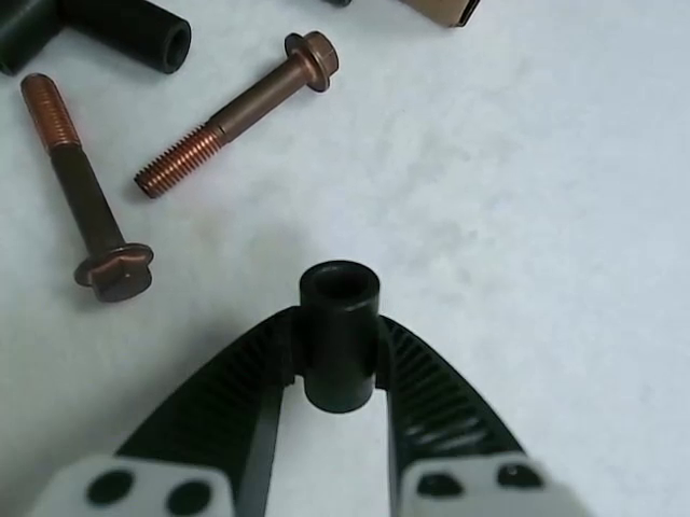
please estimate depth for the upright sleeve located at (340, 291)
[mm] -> About 127 mm
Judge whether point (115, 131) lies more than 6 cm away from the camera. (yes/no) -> Yes
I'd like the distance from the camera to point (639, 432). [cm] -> About 15.8 cm
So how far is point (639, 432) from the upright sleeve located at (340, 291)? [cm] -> About 11.2 cm
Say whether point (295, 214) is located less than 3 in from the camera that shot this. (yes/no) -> No
